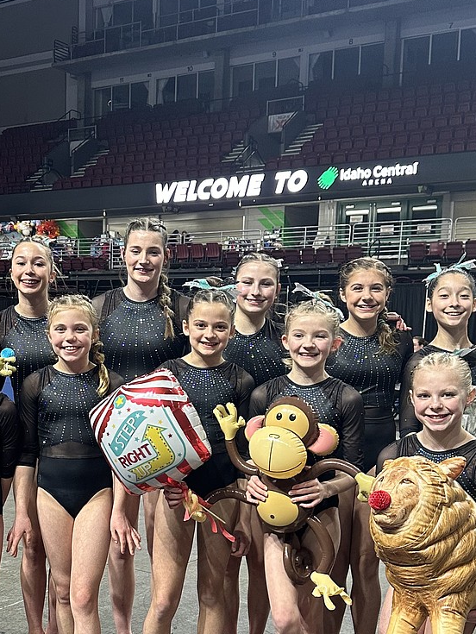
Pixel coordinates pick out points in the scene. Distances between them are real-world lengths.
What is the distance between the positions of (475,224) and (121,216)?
962 cm

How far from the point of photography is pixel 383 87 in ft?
76.2

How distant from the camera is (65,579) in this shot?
12.1 ft

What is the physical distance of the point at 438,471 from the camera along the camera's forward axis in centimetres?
291

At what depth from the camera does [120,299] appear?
4.14 meters

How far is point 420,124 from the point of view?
2129 centimetres

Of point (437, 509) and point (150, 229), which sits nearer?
point (437, 509)

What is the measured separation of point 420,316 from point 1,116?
60.7 ft

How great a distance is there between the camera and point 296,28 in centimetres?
2441

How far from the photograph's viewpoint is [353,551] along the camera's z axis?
3981 mm

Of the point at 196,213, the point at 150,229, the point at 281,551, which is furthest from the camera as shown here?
the point at 196,213

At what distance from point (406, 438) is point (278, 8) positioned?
22.5 metres

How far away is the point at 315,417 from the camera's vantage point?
340 cm

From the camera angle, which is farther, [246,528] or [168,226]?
[168,226]

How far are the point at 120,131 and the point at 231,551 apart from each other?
79.4ft

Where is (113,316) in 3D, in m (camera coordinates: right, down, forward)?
(-0.57, 0.00, 4.05)

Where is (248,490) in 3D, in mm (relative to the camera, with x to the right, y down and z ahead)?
(42, 648, 3258)

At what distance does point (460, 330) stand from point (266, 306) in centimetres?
88

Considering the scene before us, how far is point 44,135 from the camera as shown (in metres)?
28.2

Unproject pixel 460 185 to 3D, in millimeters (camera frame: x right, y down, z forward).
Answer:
(4701, -2698, 19972)

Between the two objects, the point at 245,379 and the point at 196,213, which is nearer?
the point at 245,379

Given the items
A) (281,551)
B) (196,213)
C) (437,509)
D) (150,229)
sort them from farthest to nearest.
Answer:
1. (196,213)
2. (150,229)
3. (281,551)
4. (437,509)

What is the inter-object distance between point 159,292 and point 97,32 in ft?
82.1
